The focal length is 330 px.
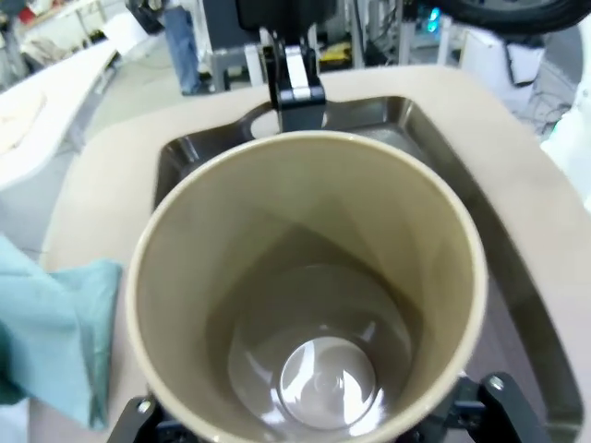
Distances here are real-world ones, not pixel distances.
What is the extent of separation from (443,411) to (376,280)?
77 mm

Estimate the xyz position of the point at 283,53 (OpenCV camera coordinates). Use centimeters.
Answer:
(-0.7, -10.8, 19.1)

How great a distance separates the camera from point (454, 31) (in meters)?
2.031

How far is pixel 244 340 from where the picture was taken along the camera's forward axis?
0.149 meters

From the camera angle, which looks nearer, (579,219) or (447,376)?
(447,376)

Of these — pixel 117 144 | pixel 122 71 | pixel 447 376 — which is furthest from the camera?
pixel 122 71

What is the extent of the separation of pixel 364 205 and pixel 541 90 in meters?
2.871

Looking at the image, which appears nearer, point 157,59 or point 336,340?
point 336,340

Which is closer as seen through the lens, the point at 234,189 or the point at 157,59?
the point at 234,189

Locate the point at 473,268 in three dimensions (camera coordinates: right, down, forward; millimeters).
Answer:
(46, 11, 78)

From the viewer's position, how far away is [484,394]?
8.2cm

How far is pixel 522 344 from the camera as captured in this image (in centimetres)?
20.0

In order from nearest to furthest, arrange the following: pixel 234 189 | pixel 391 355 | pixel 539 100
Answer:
pixel 234 189, pixel 391 355, pixel 539 100

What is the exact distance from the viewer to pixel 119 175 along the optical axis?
352 millimetres

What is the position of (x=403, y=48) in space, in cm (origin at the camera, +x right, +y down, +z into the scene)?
(61.8, -102.9, 167.8)

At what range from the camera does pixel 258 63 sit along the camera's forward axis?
1598 millimetres

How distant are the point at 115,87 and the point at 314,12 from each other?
2.839 m

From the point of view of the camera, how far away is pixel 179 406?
6.6 centimetres

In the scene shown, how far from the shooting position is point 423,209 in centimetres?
10.4

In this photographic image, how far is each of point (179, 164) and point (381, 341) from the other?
0.938 ft

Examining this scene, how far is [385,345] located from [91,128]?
248.2cm

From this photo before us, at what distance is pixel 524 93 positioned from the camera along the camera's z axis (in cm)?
173.7

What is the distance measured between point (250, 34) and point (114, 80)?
2988mm
